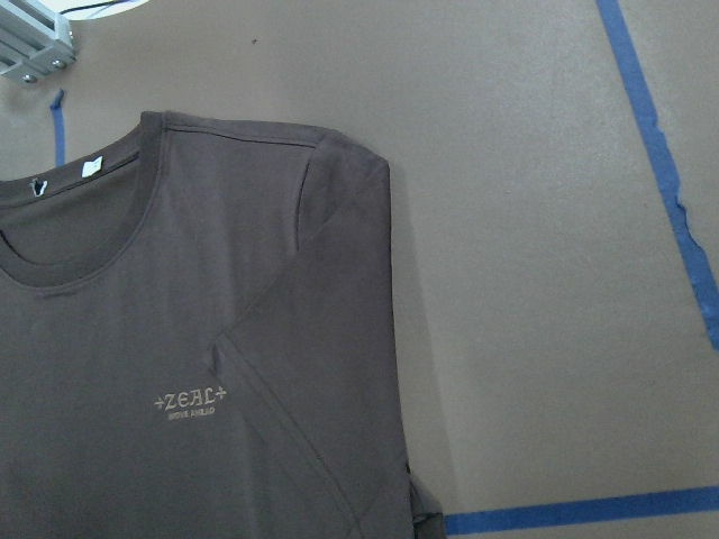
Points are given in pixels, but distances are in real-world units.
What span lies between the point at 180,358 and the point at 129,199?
5.05 inches

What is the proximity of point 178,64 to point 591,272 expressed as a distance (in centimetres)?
32.2

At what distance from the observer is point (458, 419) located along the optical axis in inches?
10.74

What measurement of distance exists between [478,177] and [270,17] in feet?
0.64

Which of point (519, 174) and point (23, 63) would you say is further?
point (23, 63)

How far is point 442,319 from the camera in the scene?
285mm

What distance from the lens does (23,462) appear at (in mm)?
366

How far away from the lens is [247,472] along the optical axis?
0.999 ft

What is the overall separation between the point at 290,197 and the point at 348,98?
7.4cm

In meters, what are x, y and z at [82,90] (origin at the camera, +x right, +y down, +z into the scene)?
(-0.225, -0.143, 0.418)

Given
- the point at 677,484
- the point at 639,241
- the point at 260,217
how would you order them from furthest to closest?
the point at 260,217 → the point at 639,241 → the point at 677,484

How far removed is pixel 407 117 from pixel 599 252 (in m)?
0.14

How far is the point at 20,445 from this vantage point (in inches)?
14.54

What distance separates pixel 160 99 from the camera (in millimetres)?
388

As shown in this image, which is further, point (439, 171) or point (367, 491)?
point (439, 171)

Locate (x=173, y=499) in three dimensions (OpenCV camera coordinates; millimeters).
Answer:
(-115, 142, 319)

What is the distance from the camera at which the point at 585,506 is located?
0.24 meters

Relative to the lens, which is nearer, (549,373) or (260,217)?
(549,373)

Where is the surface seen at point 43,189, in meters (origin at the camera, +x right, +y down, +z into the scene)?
(-0.252, -0.062, 0.411)

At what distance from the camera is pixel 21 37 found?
390mm

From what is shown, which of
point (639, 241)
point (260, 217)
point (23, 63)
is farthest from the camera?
point (23, 63)

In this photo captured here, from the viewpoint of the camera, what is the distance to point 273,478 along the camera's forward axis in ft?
0.98

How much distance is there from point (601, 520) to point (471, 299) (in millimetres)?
121
